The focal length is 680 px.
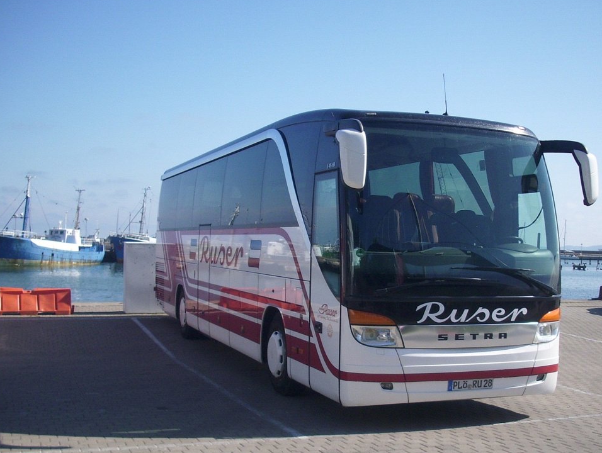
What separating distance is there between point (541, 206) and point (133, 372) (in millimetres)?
6574

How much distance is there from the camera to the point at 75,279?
2859 inches

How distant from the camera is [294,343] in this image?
845 cm

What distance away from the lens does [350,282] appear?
23.5 feet

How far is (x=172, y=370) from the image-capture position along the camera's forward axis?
10960 mm

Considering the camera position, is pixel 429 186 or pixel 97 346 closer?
pixel 429 186

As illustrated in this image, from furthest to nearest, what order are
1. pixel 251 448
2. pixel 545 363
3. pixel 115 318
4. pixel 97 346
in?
pixel 115 318 > pixel 97 346 > pixel 545 363 > pixel 251 448

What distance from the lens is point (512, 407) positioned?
883cm

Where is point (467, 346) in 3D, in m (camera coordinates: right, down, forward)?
(1.79, 1.30, 7.39)

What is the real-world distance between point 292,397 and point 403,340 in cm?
236

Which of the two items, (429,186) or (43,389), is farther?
(43,389)

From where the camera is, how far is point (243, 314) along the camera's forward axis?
10.4m

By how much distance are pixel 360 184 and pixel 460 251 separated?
1.46m

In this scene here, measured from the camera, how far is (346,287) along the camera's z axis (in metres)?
7.17

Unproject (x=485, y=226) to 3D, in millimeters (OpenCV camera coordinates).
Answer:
(2056, 3, 7637)

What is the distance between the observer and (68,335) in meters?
14.7

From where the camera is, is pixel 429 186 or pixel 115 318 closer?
pixel 429 186

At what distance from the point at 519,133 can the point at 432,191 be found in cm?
151

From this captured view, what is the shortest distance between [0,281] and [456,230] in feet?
219

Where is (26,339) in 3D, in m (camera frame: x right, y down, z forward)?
(-5.68, 2.34, 14.15)

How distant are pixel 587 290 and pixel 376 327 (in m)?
33.9

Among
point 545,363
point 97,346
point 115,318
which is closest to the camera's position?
point 545,363

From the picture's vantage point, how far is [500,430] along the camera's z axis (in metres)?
7.57
